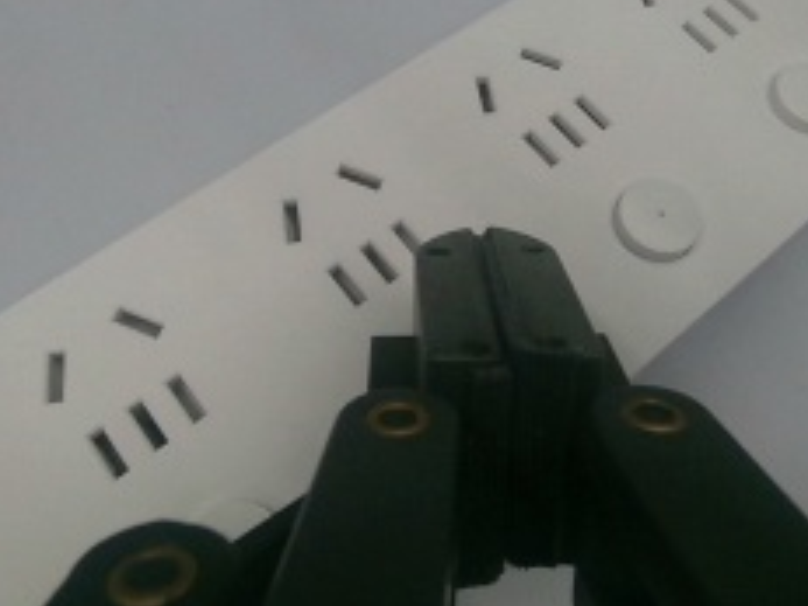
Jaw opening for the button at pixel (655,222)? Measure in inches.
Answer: 0.6 inches wide.
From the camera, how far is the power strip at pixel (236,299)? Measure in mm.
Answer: Estimated at 116 millimetres.
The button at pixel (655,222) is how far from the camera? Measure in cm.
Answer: About 12.5 centimetres from the camera.
